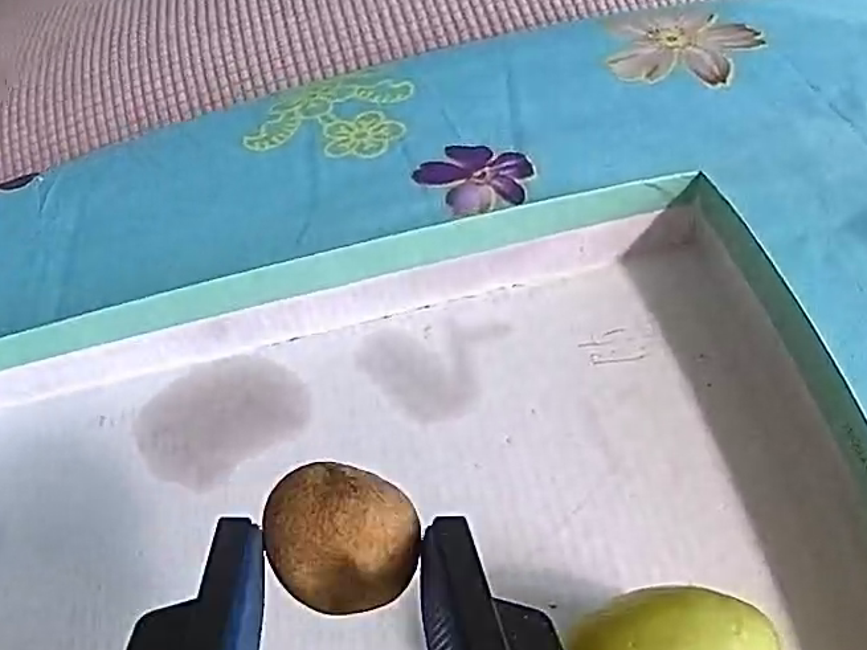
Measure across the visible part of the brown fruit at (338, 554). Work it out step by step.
Physical size ≈ 2.4 cm
Edges: (332, 615), (348, 466)
Size in pixels = √((348 - 332)² + (615 - 466)²) = 150 px
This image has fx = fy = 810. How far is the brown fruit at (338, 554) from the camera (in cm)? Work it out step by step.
Depth = focal length · physical size / size in pixels = 810 · 2.4 / 150 = 13.0 cm
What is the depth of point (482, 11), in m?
0.433
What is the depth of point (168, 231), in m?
0.340
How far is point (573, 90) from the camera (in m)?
0.337
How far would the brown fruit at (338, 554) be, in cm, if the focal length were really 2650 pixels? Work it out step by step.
Depth = focal length · physical size / size in pixels = 2650 · 2.4 / 150 = 42.4 cm
